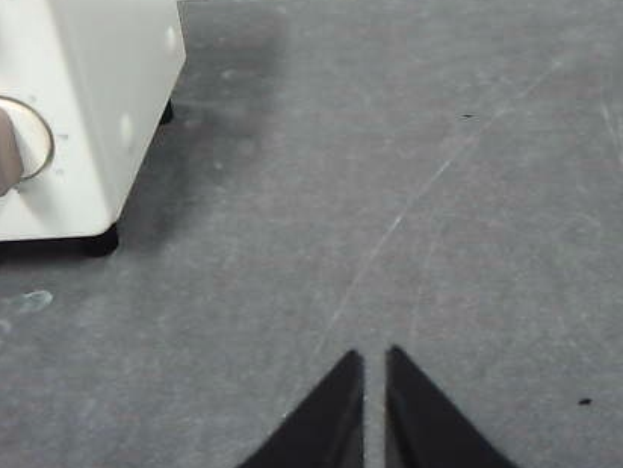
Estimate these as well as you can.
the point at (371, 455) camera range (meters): 0.243
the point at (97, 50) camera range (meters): 0.302
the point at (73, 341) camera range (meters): 0.302
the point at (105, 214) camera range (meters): 0.312
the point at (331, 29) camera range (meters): 0.598
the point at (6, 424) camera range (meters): 0.269
